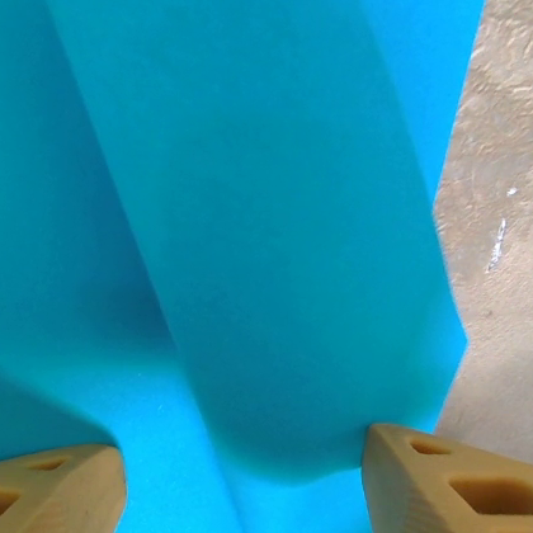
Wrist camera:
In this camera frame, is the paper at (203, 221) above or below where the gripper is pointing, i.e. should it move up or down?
up
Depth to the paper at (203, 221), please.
approximately 76 mm
